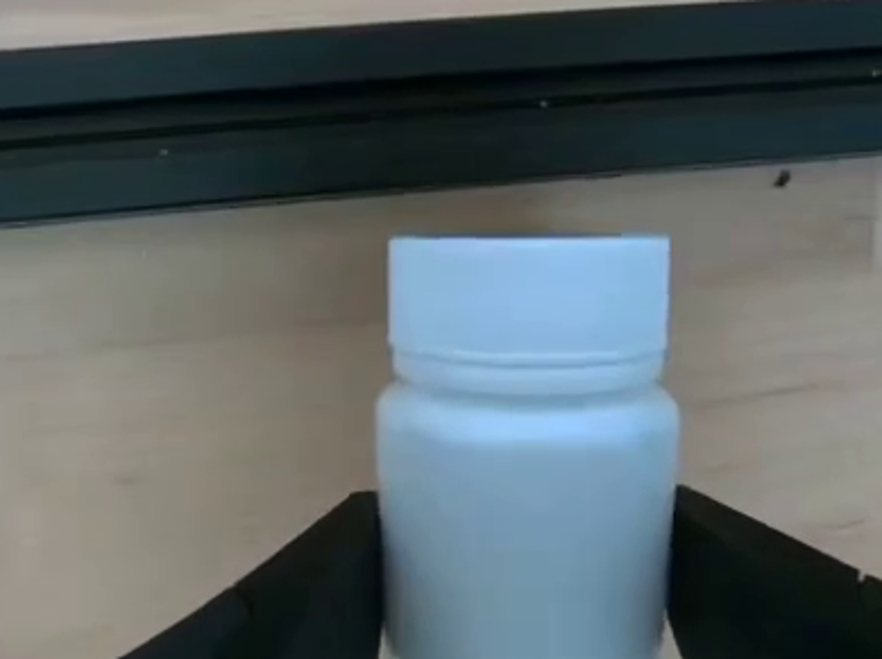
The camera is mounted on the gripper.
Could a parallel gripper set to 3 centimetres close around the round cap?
yes
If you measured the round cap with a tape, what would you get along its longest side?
Probably 3.2 centimetres.
